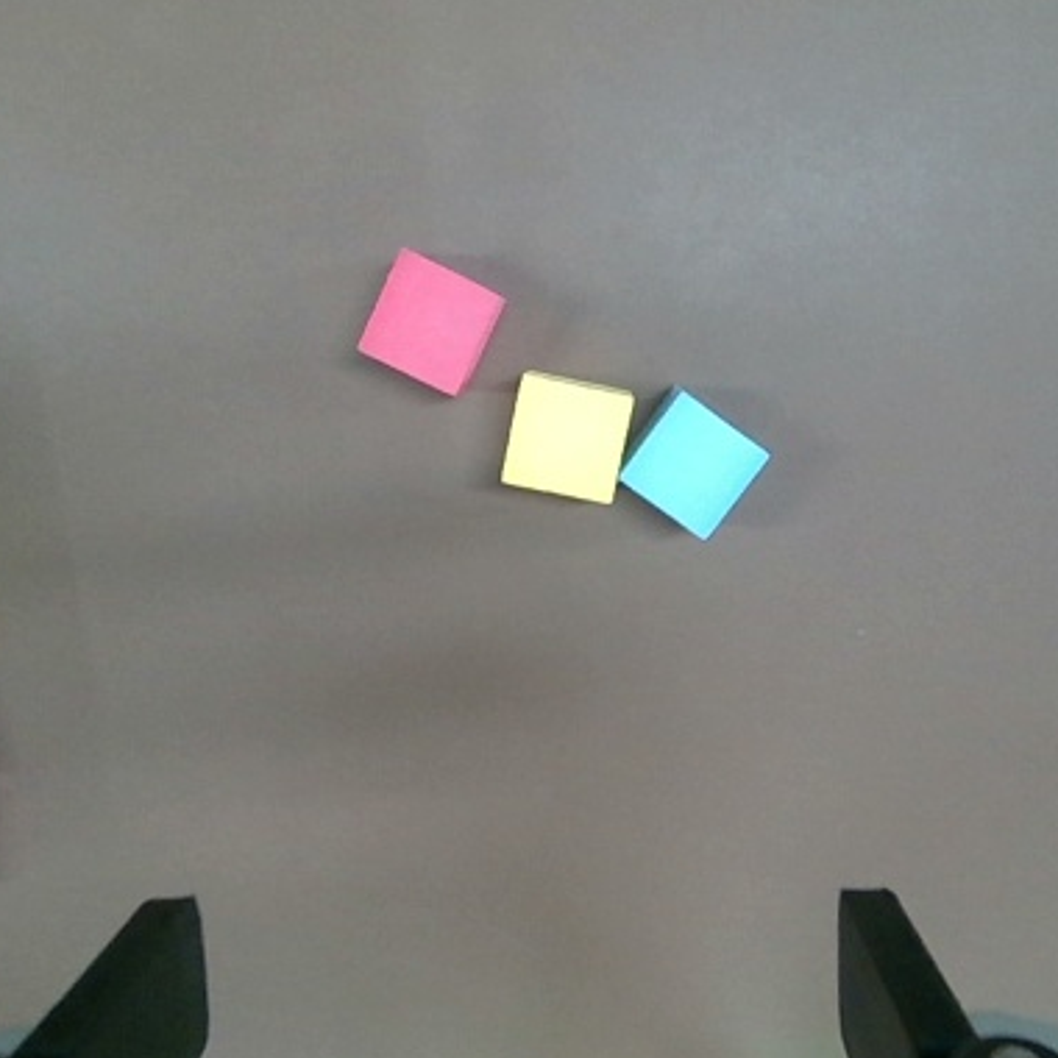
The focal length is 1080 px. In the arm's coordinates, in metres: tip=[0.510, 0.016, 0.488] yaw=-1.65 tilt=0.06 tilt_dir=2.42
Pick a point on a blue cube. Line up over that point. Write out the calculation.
Blue cube: at (689, 466)
Where the gripper would land: (594, 500)
Error right in the picture ≈ 0.052 m
Error up in the picture ≈ 0.017 m
Picture right, in the arm's axes = (cos(yaw), sin(yaw)) = (cos(-1.65), sin(-1.65)) = (-0.079, -0.997)
Picture up, in the arm's axes = (-sin(yaw), cos(yaw)) = (0.997, -0.079)
Move = error right × picture right + error up × picture up = 0.052 × (-0.079, -0.997) + 0.017 × (0.997, -0.079) = (0.013, -0.053) m
New position = tip + move = (0.510, 0.016) + (0.013, -0.053) = (0.523, -0.037) m
Distance to move = √(0.013² + (-0.053)²) = 0.055 m
Lined up to begin with (within 0.02 m)? 0.055 ≥ 0.02, so no
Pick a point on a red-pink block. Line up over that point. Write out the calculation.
Red-pink block: at (430, 327)
Where the gripper would land: (594, 500)
Error right in the picture ≈ -0.086 m
Error up in the picture ≈ 0.095 m
Picture right, in the arm's axes = (cos(yaw), sin(yaw)) = (cos(-1.65), sin(-1.65)) = (-0.079, -0.997)
Picture up, in the arm's axes = (-sin(yaw), cos(yaw)) = (0.997, -0.079)
Move = error right × picture right + error up × picture up = -0.086 × (-0.079, -0.997) + 0.095 × (0.997, -0.079) = (0.102, 0.078) m
New position = tip + move = (0.510, 0.016) + (0.102, 0.078) = (0.612, 0.094) m
Distance to move = √(0.102² + 0.078²) = 0.128 m
Lined up to begin with (within 0.02 m)? 0.128 ≥ 0.02, so no
